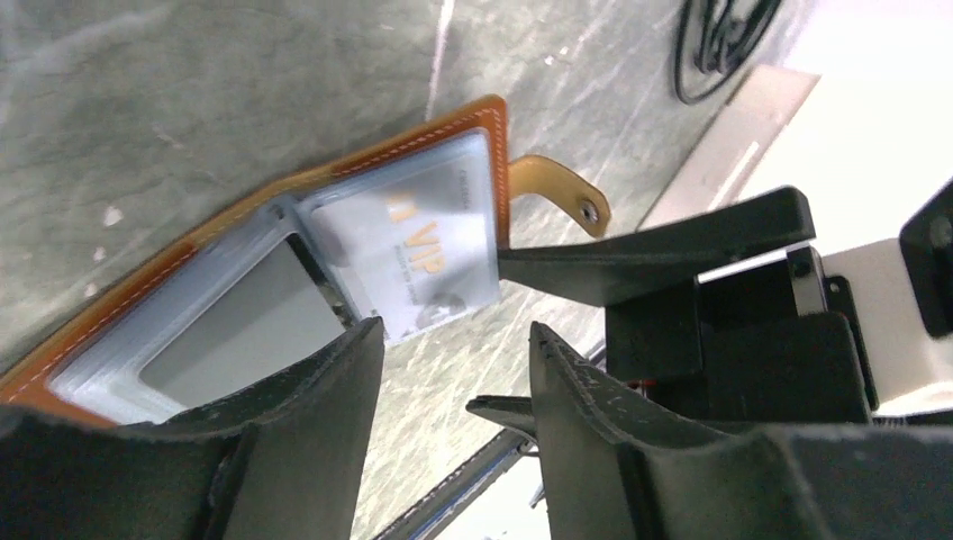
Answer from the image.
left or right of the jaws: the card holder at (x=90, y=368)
left
